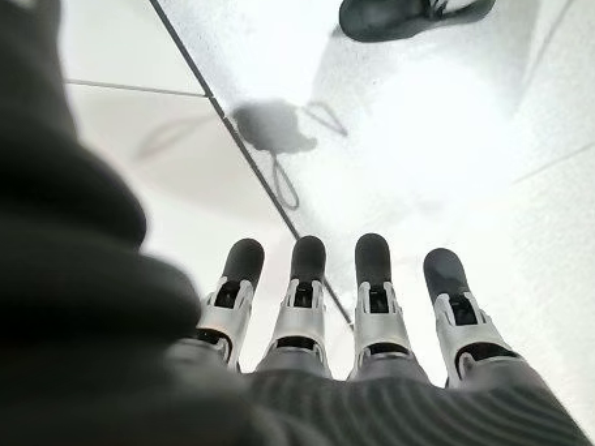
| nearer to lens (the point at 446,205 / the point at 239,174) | point at 239,174 |
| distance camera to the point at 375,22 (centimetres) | 47.7 |
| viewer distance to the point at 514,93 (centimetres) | 49.5 |
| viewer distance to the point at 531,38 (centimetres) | 47.9 |
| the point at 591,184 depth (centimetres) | 49.9 |
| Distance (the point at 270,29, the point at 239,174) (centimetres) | 20.4 |
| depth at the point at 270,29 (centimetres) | 52.6 |
